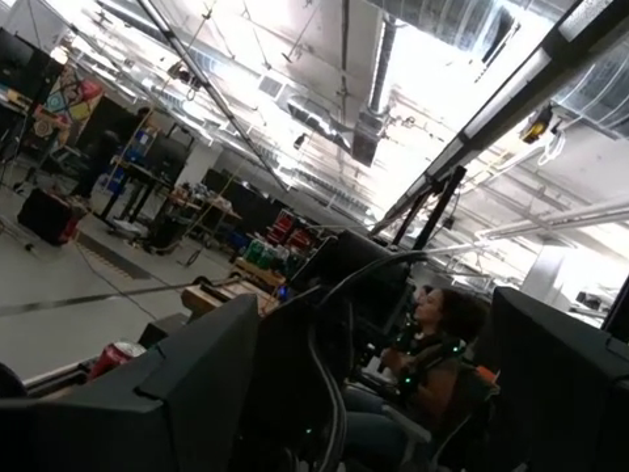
(1) In this picture, how far from the camera is the point at x=492, y=270, in centimetres? Answer in a sentence.
Solution: The depth is 527 centimeters.
(2) In this picture, how far from the camera is the point at x=106, y=331, in centimetres? Answer in a sentence.
Solution: The depth is 296 centimeters.
(3) In this picture, how far from the camera is the point at x=414, y=20, in centimetres? Answer in a sentence.
Solution: The depth is 249 centimeters.
